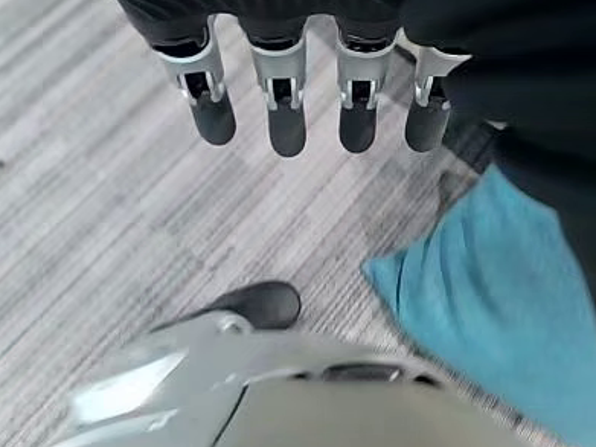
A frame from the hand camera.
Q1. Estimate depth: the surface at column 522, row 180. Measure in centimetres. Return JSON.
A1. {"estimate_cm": 7.1}

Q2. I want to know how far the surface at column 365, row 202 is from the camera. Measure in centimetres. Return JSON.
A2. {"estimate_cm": 61.1}

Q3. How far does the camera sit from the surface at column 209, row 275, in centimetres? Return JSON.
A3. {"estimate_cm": 57.8}

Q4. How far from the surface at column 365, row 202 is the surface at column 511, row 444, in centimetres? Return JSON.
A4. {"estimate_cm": 50.4}

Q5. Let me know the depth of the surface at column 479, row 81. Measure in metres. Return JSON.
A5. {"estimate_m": 0.066}

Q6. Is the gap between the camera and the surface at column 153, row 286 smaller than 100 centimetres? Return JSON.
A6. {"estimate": true}

